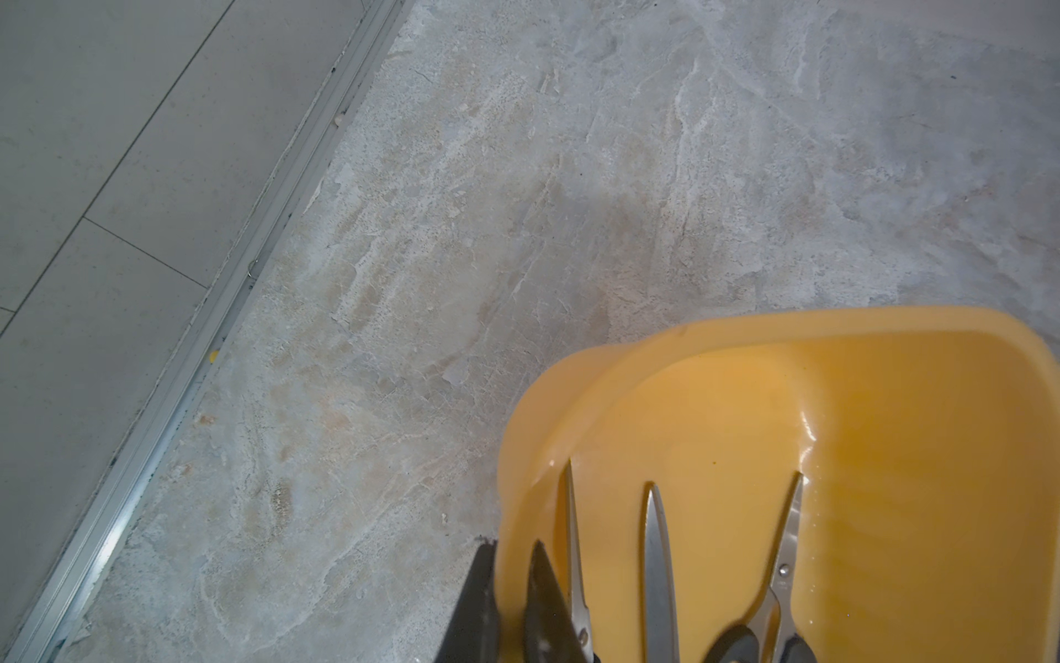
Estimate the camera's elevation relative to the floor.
approx. 8.7 in
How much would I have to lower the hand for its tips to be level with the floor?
approx. 4.5 in
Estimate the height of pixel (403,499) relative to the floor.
approx. 0.0 in
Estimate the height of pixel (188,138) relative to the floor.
approx. 1.0 in
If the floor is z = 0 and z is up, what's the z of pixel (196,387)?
approx. 0.0 in
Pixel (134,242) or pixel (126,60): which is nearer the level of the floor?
pixel (134,242)
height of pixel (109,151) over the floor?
approx. 2.0 in
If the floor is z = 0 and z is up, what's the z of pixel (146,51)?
approx. 2.5 in
